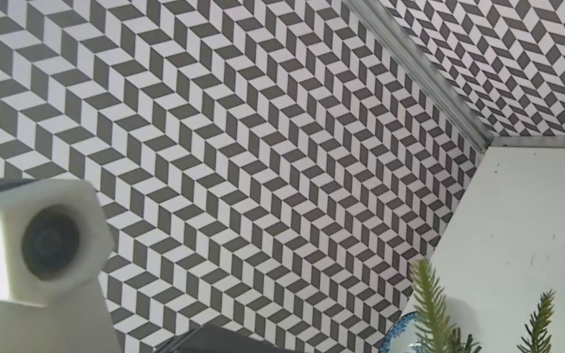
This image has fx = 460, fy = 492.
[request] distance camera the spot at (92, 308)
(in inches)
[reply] 6.7 inches.
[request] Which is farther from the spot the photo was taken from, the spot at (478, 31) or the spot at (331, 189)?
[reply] The spot at (331, 189).
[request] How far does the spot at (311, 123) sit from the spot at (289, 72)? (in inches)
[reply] 3.2 inches.
